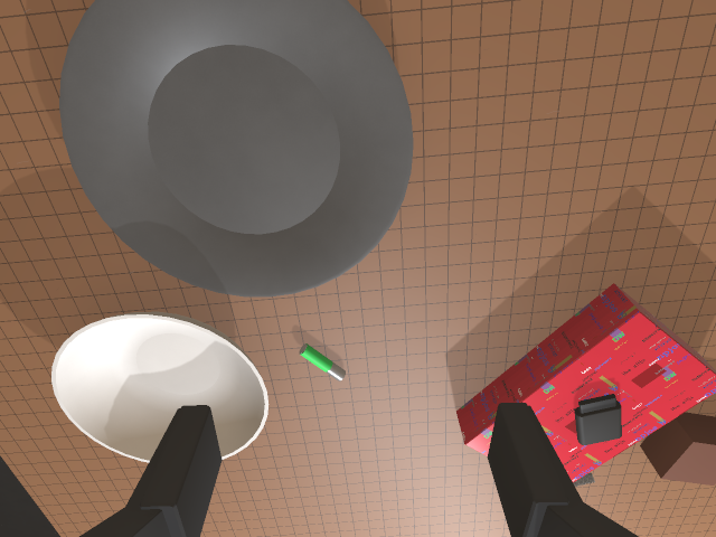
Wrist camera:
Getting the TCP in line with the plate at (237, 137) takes 7 centimetres left and 2 centimetres up.
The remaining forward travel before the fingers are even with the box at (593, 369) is 18 centimetres.
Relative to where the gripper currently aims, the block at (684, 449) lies 29 centimetres right and 24 centimetres down.
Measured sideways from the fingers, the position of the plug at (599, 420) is 19 centimetres right.
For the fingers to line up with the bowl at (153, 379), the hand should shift 17 centimetres left.
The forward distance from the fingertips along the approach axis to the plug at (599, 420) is 18 centimetres.
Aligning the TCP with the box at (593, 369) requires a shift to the right.
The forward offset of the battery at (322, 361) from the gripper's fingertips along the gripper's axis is 21 centimetres.
